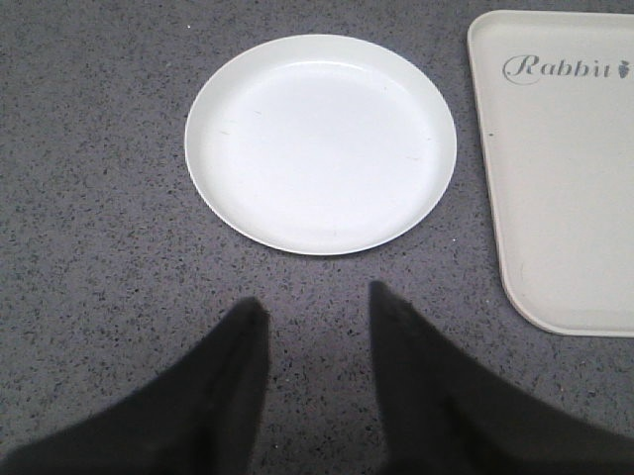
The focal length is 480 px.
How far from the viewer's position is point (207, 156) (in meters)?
0.341

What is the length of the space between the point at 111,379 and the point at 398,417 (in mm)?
230

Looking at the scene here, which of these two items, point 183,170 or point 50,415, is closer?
point 50,415

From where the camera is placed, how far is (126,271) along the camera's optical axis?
0.306 m

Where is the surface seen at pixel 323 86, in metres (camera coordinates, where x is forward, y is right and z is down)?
(0.379, 0.004, -0.101)

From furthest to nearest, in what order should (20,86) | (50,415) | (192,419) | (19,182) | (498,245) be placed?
(20,86), (19,182), (498,245), (50,415), (192,419)

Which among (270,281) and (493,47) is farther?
(493,47)

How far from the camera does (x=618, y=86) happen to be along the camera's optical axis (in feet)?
1.229

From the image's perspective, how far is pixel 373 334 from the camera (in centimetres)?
11.9

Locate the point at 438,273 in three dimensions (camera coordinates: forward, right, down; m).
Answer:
(0.307, 0.076, 0.037)

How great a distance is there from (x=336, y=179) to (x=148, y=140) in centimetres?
14.1

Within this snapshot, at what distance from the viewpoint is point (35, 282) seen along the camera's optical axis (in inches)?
11.89

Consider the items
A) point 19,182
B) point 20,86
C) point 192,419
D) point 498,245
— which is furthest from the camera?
point 20,86

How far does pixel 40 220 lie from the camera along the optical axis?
1.058 feet

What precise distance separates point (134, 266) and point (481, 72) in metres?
0.294

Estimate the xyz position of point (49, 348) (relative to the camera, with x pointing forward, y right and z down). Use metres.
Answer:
(0.283, -0.156, 0.077)

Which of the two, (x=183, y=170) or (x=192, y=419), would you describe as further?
(x=183, y=170)

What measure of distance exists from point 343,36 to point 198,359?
1.210 ft

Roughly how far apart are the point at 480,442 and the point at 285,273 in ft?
0.810

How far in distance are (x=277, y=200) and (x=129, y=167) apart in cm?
10.9

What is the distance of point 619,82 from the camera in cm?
37.7

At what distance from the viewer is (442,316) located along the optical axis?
294mm

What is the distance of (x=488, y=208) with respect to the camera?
0.329m
